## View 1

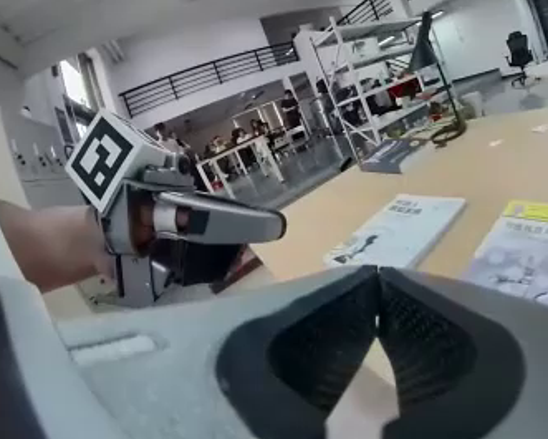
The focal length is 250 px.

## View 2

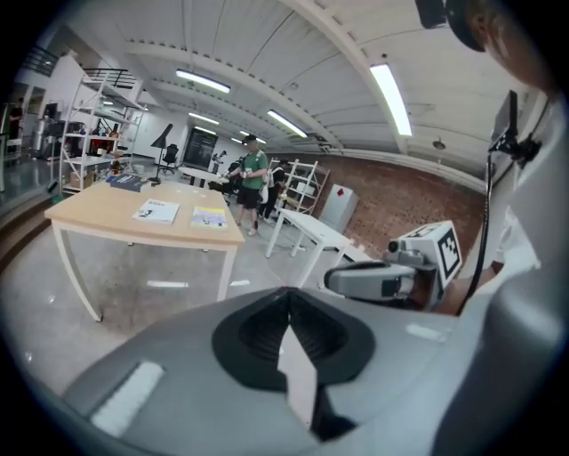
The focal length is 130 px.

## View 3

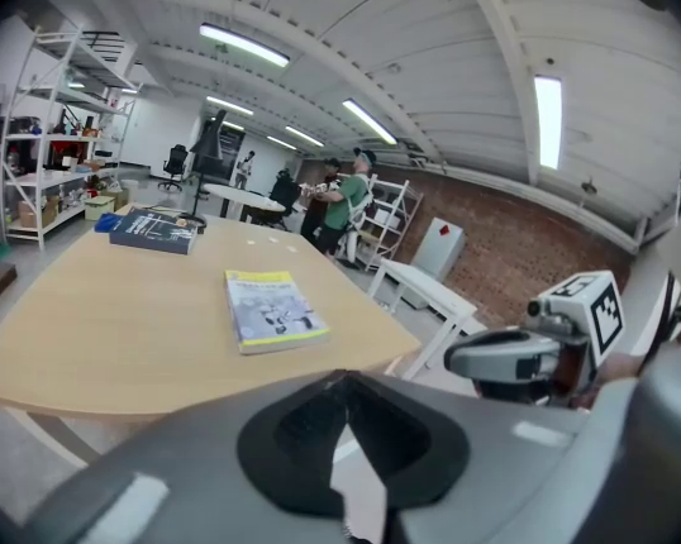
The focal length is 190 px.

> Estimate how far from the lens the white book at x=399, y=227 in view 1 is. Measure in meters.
0.453
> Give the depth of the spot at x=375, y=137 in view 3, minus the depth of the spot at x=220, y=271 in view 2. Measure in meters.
2.566
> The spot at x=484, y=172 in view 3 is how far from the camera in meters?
3.055
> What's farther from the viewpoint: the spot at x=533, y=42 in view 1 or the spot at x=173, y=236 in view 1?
spot at x=533, y=42 in view 1
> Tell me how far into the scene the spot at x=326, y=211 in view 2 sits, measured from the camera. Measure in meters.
3.115
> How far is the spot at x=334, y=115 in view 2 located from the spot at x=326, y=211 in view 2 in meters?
2.217
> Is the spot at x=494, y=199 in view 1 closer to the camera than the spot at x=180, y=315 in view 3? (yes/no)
No.
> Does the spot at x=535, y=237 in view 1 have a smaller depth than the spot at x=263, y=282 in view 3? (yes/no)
Yes.
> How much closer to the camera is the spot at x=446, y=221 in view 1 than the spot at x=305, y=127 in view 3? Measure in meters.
4.519
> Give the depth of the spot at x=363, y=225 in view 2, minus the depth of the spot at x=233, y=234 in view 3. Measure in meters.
2.184
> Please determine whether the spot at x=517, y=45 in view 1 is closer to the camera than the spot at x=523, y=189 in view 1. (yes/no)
No.
